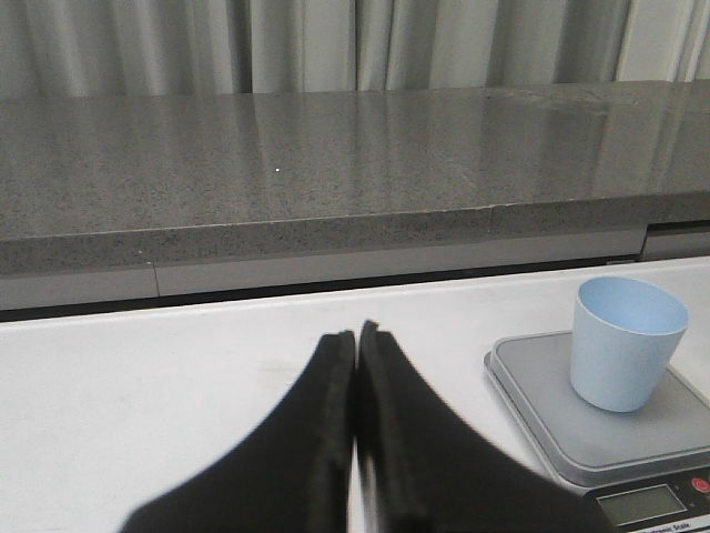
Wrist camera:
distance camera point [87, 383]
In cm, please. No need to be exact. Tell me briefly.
Estimated at 49 cm.

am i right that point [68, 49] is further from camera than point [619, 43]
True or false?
false

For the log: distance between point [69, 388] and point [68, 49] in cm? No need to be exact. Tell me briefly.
approx 77 cm

